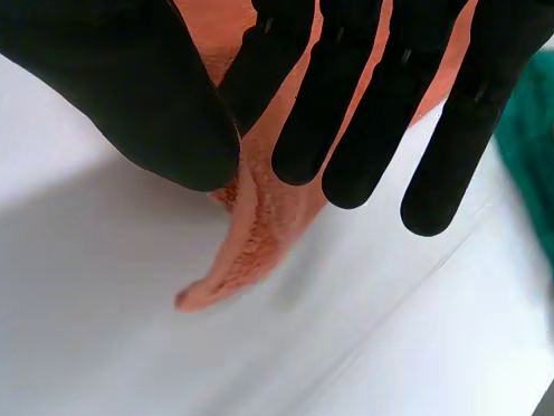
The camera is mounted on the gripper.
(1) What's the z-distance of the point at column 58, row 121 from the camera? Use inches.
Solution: 7.2 inches from the camera.
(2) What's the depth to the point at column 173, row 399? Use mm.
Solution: Somewhere near 179 millimeters.
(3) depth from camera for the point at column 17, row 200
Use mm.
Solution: The depth is 169 millimeters.
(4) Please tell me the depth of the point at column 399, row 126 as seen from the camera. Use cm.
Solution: Somewhere near 12.9 centimeters.
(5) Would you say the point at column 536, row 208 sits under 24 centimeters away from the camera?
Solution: No.
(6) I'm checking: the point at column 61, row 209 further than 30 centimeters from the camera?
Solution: No.
